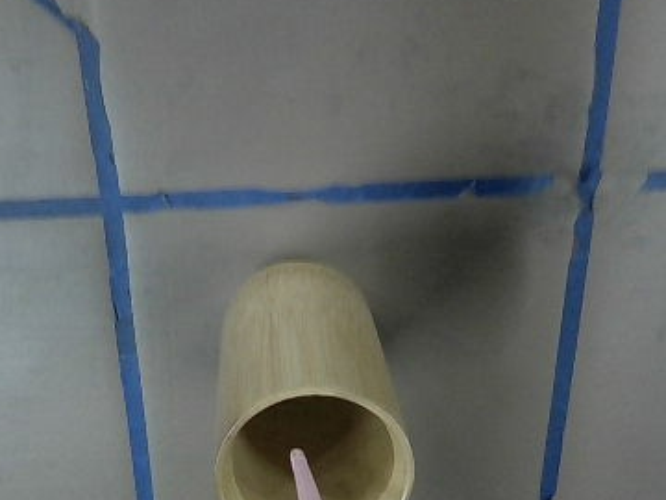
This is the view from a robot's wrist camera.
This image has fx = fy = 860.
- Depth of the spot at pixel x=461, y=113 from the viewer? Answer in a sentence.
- The spot at pixel x=461, y=113 sits 41.9 cm from the camera.
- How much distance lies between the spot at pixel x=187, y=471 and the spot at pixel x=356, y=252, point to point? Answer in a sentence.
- The Euclidean distance from the spot at pixel x=187, y=471 to the spot at pixel x=356, y=252 measures 16.3 cm.
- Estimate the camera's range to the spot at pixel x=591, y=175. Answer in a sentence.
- From the viewpoint of this photo, the spot at pixel x=591, y=175 is 43.6 cm away.
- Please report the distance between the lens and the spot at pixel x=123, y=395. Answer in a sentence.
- The spot at pixel x=123, y=395 sits 46.1 cm from the camera.
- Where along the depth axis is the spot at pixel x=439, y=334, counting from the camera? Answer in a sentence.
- In this image, the depth of the spot at pixel x=439, y=334 is roughly 46.3 cm.
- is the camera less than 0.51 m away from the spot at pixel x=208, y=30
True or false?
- true
